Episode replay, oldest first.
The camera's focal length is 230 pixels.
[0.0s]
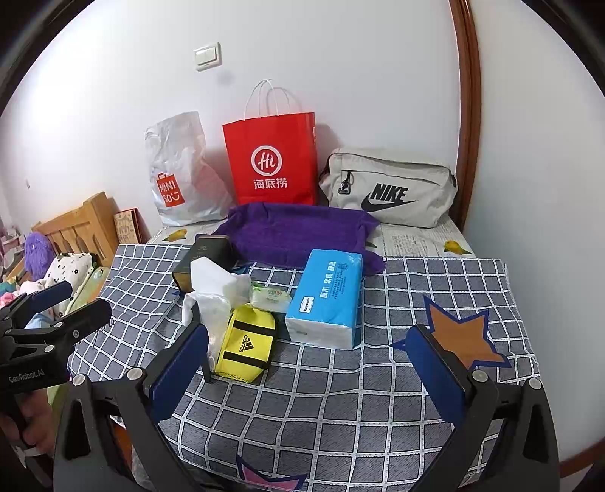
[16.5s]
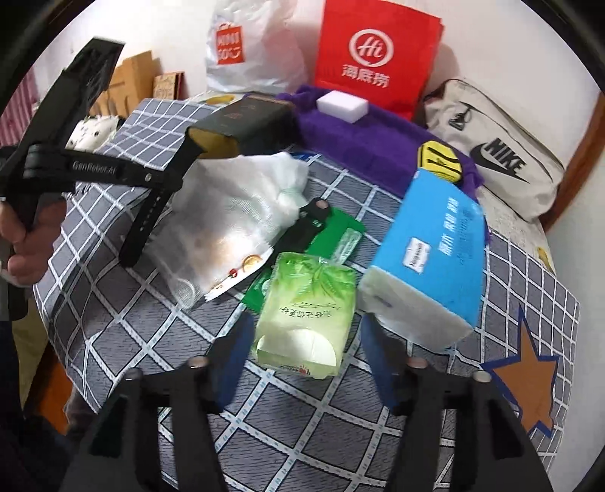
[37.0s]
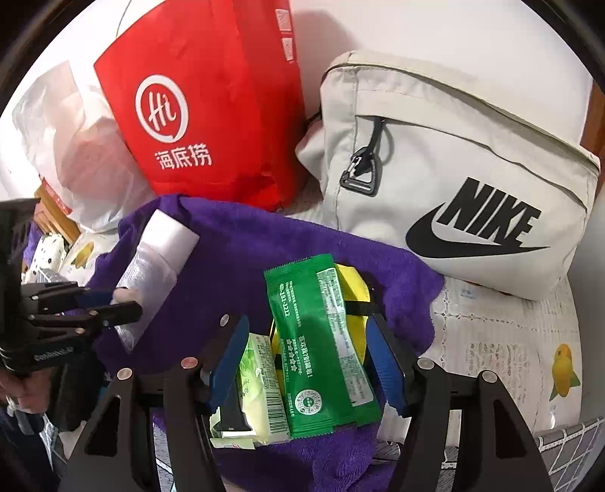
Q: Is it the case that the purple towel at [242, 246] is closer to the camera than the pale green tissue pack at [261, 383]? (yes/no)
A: No
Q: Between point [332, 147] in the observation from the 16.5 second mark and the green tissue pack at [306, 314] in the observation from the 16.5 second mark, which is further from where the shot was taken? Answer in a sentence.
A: That would be point [332, 147] in the observation from the 16.5 second mark.
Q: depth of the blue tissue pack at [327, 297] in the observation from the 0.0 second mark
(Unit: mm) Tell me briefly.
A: Estimated at 306 millimeters.
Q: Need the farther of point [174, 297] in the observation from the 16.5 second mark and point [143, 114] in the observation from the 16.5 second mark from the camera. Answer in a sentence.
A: It's point [143, 114] in the observation from the 16.5 second mark.
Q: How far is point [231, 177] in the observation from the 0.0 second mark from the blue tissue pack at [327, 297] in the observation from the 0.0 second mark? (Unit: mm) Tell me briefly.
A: Close to 567 millimeters.
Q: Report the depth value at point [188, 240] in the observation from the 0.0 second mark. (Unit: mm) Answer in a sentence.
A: Its depth is about 567 millimeters.
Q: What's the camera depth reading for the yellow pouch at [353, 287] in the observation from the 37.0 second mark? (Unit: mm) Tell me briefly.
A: 166 millimeters or so.
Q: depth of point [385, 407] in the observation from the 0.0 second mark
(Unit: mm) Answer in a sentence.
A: Its depth is about 219 millimeters.
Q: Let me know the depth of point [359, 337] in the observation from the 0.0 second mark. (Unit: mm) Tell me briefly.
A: About 309 millimeters.
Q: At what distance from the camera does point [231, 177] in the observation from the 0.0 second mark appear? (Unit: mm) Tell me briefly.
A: About 695 millimeters.
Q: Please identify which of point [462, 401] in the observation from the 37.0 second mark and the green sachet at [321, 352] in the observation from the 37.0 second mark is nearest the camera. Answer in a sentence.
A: Point [462, 401] in the observation from the 37.0 second mark sits closer.
